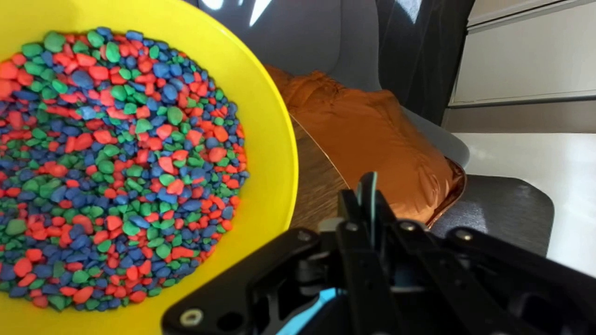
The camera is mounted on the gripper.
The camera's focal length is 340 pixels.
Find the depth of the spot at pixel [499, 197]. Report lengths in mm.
That's 1227 mm.

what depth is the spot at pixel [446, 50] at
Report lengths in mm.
That's 1898 mm.

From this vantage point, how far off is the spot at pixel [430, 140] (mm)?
Roughly 833 mm.

